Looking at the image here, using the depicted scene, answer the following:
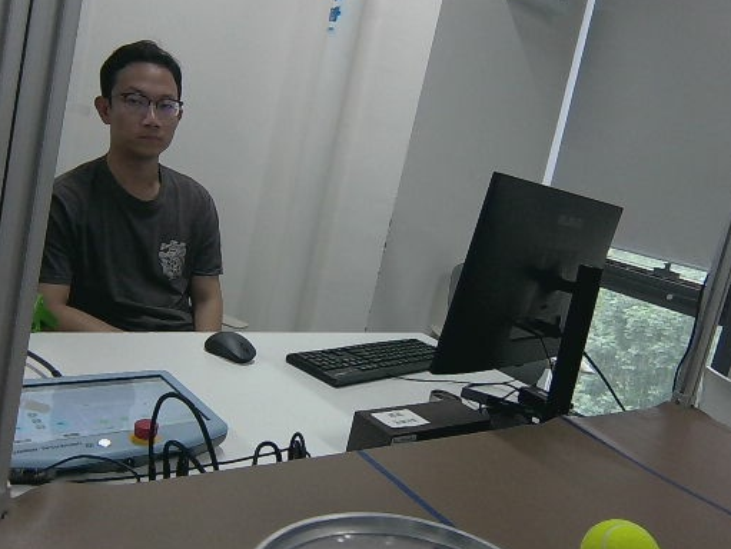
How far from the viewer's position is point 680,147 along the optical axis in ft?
7.933

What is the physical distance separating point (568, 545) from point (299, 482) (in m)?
0.273

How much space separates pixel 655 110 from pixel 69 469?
7.865 ft

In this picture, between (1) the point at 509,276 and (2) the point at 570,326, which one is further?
(2) the point at 570,326

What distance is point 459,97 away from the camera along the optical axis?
2.399 metres

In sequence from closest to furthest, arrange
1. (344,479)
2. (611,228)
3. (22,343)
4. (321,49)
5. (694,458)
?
(22,343) < (344,479) < (694,458) < (611,228) < (321,49)

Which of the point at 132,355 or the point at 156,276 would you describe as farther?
the point at 156,276

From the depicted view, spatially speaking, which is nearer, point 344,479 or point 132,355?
point 344,479

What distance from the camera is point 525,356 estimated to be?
1.169 m

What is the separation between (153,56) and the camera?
1.485 m

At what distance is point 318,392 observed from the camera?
1.192m

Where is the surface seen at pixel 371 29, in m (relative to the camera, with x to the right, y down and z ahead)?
(0.022, -0.935, 2.508)

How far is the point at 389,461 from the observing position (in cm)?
75.5

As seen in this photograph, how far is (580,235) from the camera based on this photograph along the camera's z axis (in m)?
1.179

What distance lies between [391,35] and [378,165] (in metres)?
0.484

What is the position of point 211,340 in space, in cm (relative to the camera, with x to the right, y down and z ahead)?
(-29.7, 12.8, 128.0)

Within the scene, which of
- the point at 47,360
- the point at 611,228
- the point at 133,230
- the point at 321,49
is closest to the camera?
the point at 47,360

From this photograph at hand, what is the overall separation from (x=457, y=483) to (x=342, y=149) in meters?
1.976

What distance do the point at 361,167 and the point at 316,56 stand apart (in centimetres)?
60.5

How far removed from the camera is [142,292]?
1604 mm

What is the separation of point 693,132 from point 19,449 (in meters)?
2.380

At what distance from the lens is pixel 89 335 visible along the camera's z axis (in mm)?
1223

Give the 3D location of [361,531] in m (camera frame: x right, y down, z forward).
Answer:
(-0.004, 0.230, 0.601)
